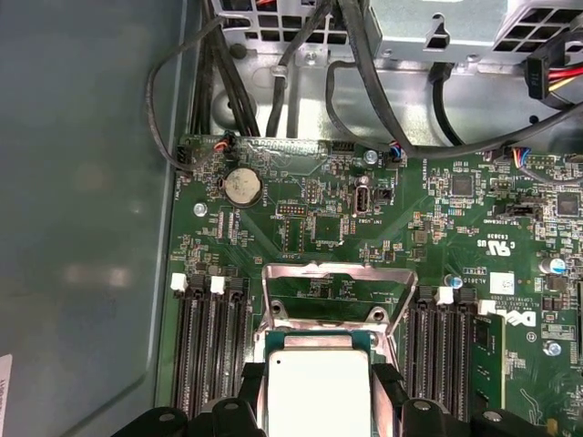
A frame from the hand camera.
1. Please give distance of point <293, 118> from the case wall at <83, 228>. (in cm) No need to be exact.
14 centimeters
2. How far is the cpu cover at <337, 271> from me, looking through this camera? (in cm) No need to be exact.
19 centimeters
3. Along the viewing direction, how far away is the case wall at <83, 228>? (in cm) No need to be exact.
13 centimeters
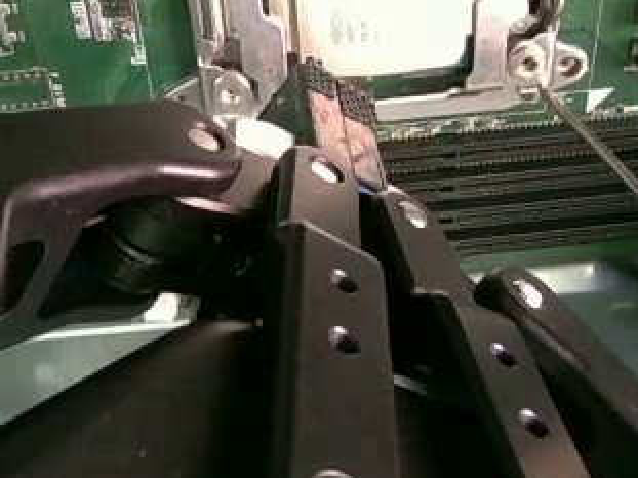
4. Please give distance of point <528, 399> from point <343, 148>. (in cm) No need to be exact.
6 centimeters
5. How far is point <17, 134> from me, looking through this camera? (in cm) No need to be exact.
9 centimeters
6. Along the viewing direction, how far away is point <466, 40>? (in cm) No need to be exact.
18 centimeters
